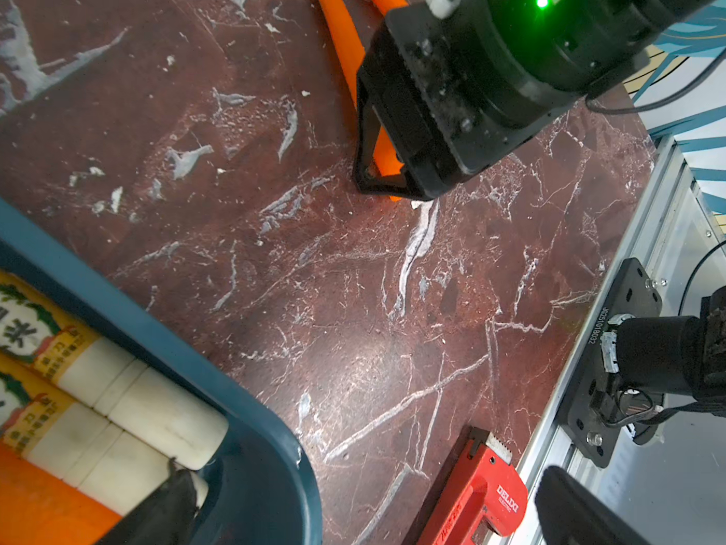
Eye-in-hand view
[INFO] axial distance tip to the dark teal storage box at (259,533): 2 cm.
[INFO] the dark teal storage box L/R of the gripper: Left.
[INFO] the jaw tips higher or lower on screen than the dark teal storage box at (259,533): Higher.
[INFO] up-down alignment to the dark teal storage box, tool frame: Down by 6 cm.
